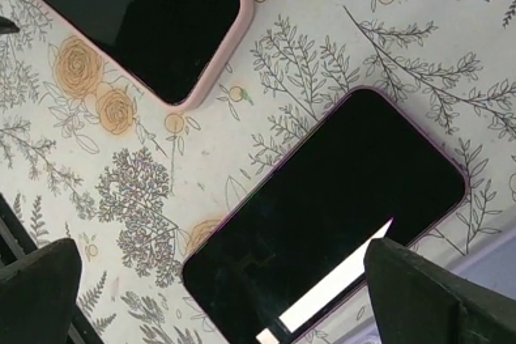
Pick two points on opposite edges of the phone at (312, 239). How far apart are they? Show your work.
Actual size ≈ 14.4 cm
Edges: (221, 331), (420, 132)
Size in the image = √((420 − 221)² + (331 − 132)²) = 281 px
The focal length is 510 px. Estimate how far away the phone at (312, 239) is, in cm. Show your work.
Distance = focal length × actual size / size in the image = 510 × 14.4 / 281 = 26.1 cm
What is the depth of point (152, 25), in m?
0.280
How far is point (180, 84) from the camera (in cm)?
27.5
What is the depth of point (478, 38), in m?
0.218
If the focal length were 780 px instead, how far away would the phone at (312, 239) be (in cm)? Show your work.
Distance = focal length × actual size / size in the image = 780 × 14.4 / 281 = 40.0 cm
